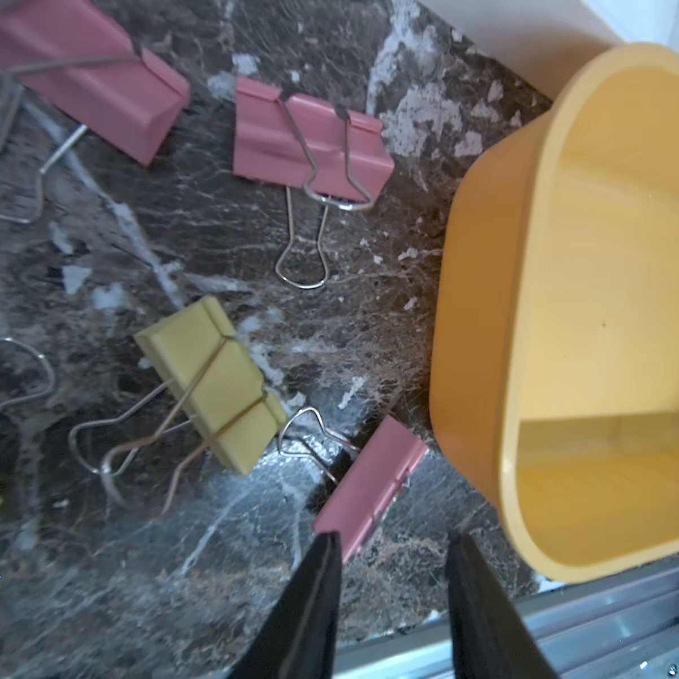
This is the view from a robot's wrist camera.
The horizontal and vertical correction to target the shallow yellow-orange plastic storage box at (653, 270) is 15 cm to the right and 2 cm up.
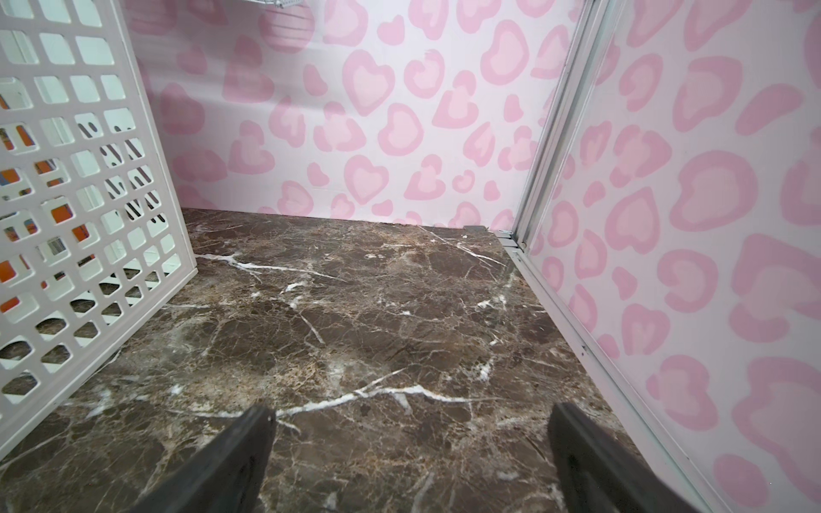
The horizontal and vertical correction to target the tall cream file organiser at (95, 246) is 23 cm to the left and 0 cm up.
